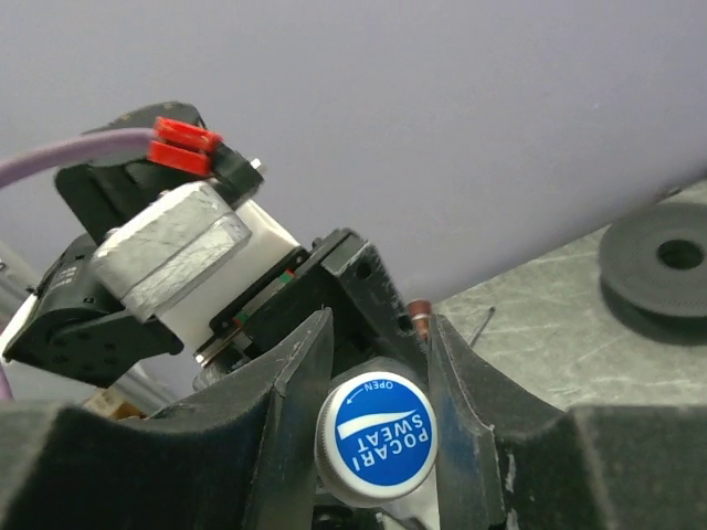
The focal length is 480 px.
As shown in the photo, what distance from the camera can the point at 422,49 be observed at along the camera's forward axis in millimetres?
545

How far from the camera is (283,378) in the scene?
93mm

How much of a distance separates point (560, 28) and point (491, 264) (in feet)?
1.180

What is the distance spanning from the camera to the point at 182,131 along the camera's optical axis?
0.526 ft

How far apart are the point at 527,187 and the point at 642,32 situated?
24.3 cm

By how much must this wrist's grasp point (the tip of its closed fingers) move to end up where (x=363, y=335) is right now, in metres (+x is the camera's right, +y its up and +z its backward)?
(-0.003, -0.014, -0.069)

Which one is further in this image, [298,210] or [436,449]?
[298,210]

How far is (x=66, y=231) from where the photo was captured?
0.614 metres

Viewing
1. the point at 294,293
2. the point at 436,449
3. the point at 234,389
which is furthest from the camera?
the point at 294,293

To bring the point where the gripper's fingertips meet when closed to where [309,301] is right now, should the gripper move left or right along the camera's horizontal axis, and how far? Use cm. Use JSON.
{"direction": "left", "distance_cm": 2.6}

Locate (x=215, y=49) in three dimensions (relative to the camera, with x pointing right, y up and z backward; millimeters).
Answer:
(-142, 225, -512)

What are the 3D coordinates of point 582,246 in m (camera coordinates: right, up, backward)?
(0.364, 0.029, -0.730)

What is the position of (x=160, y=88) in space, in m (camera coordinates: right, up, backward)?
(-0.203, 0.187, -0.526)

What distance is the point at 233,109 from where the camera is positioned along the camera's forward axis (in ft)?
1.806

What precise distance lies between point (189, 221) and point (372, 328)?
0.295 ft

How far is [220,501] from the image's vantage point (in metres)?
0.063

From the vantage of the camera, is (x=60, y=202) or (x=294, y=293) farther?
(x=60, y=202)

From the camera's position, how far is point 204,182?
0.155m

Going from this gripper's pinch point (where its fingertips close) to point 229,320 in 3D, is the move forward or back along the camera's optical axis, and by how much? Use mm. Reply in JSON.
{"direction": "forward", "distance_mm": 44}

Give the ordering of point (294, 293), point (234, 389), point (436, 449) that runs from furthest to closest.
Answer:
point (294, 293) > point (436, 449) > point (234, 389)

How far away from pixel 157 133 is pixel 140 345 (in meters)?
0.154

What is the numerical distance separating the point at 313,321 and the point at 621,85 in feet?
2.191

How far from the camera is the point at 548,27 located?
55.4cm

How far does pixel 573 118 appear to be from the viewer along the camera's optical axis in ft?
2.087

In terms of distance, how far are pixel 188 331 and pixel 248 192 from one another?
0.061 meters

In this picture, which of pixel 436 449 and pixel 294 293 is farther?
pixel 294 293

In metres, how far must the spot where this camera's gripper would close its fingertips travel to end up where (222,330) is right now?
0.074
